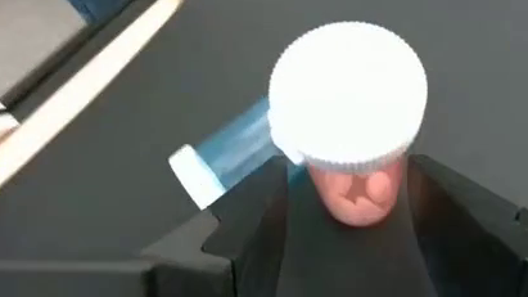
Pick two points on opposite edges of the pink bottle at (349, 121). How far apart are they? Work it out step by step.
Physical size ≈ 2.4 cm
Endpoints: (270, 95), (411, 141)
Size in the image = sqrt((411 - 270)^2 + (141 - 95)^2) = 148 px
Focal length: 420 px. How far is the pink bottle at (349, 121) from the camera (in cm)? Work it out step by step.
Depth = focal length * physical size / size in the image = 420 * 2.4 / 148 = 6.8 cm
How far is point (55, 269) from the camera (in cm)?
3.5
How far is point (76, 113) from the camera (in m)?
0.149
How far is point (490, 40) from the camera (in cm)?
13.9
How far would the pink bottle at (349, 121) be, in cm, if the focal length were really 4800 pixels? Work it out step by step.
Depth = focal length * physical size / size in the image = 4800 * 2.4 / 148 = 77.8 cm
